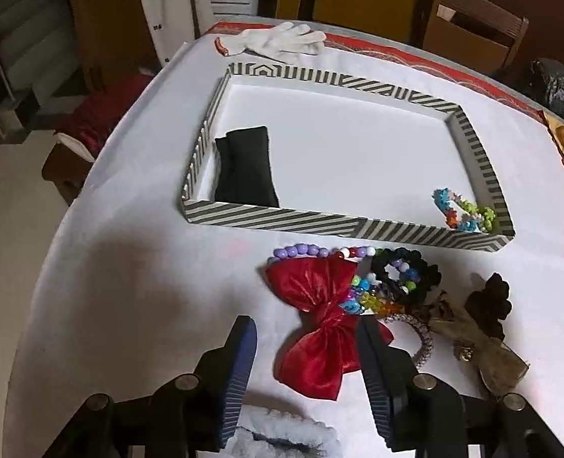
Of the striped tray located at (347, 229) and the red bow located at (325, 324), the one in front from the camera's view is the red bow.
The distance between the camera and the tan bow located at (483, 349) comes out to 206mm.
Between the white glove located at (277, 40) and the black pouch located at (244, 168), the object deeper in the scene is the white glove.
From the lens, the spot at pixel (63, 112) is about 1462mm away.
